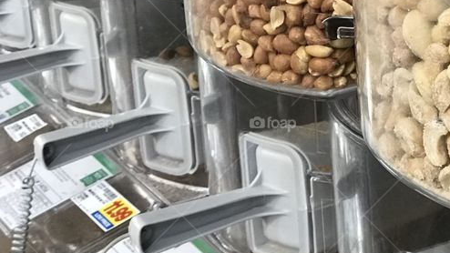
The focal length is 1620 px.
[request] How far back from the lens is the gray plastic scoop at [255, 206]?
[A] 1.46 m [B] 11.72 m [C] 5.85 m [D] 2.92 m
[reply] A
